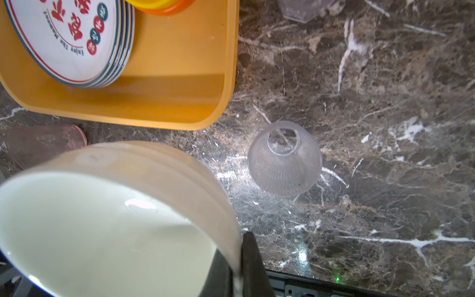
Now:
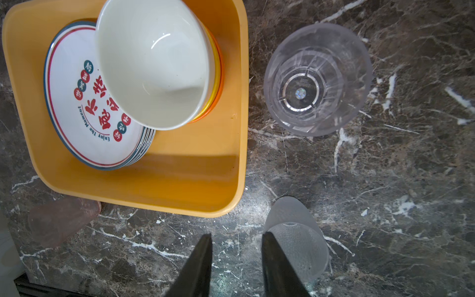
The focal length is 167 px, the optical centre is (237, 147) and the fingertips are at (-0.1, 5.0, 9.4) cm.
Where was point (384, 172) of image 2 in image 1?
[394, 89]
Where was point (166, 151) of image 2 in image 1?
[148, 72]
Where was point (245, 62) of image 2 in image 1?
out of view
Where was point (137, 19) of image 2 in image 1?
out of view
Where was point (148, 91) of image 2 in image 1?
out of view
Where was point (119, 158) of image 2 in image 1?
[94, 73]
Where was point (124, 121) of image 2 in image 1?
[97, 28]
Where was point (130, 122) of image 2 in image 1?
[103, 29]
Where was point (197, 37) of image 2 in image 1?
out of view
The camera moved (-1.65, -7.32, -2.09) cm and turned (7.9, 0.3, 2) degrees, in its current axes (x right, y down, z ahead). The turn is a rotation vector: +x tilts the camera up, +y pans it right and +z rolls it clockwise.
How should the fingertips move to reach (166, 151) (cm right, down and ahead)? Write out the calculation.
In image 1: (148, 72)
Lens distortion: small, but non-square pixels can throw off triangulation
Depth by eye ~ 28.7 cm
Right of the camera = (x - centre x) * depth / focal length = (166 - 237) * 28.7 / 167 = -12.2 cm
Down from the camera = (y - centre y) * depth / focal length = (151 - 147) * 28.7 / 167 = 0.7 cm
Offset = (right, down, depth) - fingertips = (-12.2, 0.7, 28.7) - (-0.1, 5.0, 9.4) = (-12.1, -4.3, 19.3) cm
Between the fingers? no
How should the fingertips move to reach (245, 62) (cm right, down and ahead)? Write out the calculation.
In image 1: out of view, so can't triangulate
Depth by eye ~ 16.3 cm
Right of the camera ~ 0.8 cm
Down from the camera ~ -7.8 cm
Offset = (right, down, depth) - fingertips = (0.8, -7.8, 16.3) - (-0.1, 5.0, 9.4) = (0.9, -12.8, 6.9) cm
Between the fingers? no
